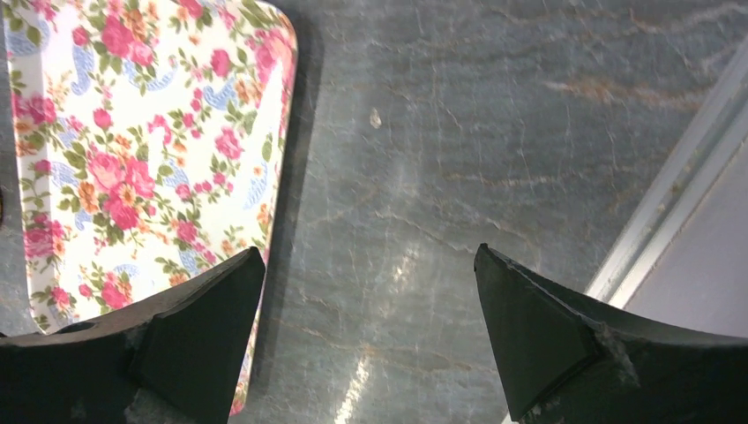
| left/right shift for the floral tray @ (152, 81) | 14.4 centimetres left |
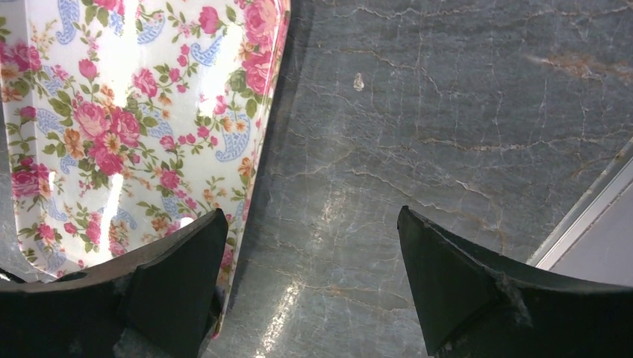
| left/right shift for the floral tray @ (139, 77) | 12.4 centimetres left |
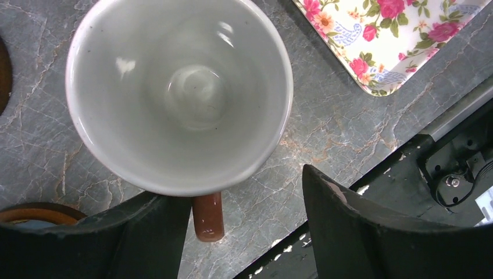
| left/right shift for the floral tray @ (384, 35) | 11.9 centimetres right |
